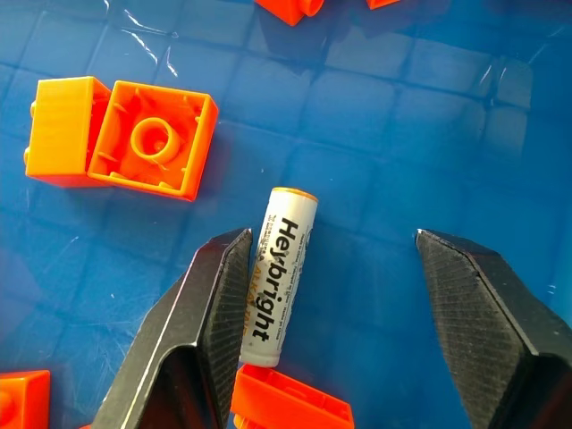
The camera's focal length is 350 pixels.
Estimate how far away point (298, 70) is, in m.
0.126
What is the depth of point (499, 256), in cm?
7.5
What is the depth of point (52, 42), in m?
0.142
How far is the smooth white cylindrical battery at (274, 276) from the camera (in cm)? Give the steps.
Real size: about 5.0 cm
Edges: (253, 364), (296, 190)
Size in the image = sqrt((296 - 253)^2 + (364 - 190)^2) = 179 px
Distance from the camera = focal length * real size / size in the image = 350 * 5.0 / 179 = 9.8 cm
